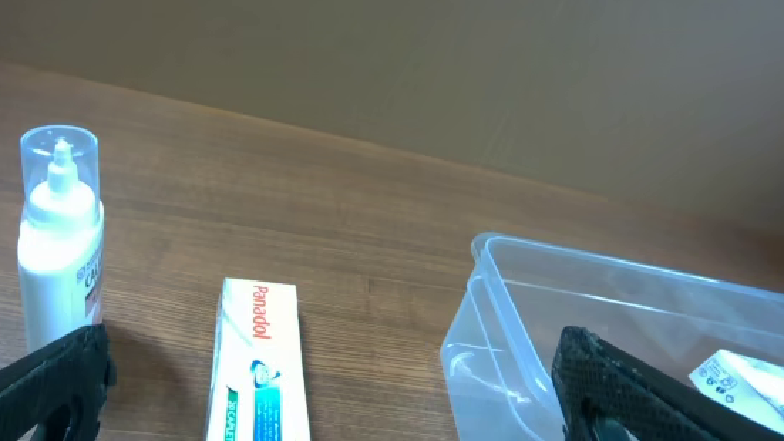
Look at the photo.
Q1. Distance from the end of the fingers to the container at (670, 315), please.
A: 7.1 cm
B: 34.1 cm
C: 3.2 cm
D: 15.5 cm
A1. B

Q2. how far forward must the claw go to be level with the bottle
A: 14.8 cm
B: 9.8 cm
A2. B

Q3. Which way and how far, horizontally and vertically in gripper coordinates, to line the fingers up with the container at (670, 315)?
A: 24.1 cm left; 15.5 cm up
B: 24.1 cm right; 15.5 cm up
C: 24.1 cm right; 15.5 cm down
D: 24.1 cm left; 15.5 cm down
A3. C

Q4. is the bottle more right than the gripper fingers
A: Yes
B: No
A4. B

